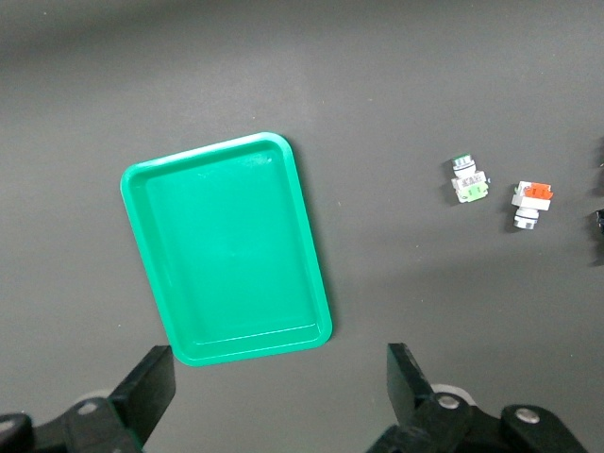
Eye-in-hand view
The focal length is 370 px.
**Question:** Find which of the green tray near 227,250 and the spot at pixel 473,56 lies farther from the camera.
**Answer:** green tray near 227,250

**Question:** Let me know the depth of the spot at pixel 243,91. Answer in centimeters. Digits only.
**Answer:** 52.4

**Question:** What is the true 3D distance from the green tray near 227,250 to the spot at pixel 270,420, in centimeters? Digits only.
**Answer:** 30.8

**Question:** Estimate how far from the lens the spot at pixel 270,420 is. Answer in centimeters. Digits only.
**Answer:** 62.9

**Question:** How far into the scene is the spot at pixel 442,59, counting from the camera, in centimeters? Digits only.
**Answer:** 49.1

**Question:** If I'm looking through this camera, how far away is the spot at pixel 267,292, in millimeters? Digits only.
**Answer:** 580

